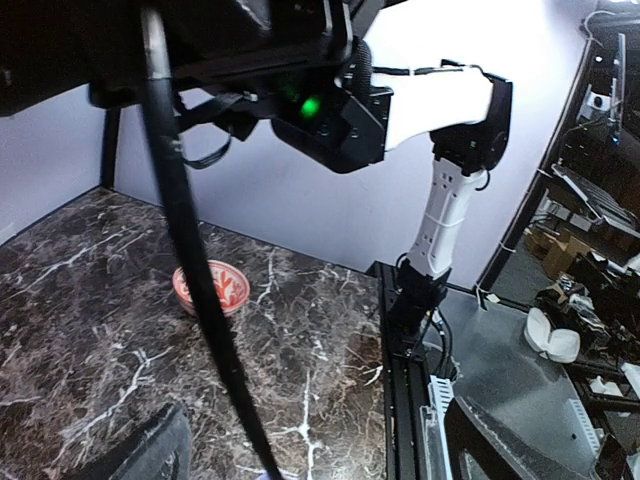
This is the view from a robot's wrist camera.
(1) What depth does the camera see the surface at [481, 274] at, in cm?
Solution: about 79.8 cm
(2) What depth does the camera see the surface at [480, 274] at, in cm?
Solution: about 79.9 cm
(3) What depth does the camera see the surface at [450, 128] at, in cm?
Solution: about 38.7 cm
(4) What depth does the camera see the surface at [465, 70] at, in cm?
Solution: about 30.8 cm
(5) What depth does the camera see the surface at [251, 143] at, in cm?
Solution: about 72.9 cm
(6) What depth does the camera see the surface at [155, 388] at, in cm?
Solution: about 36.4 cm
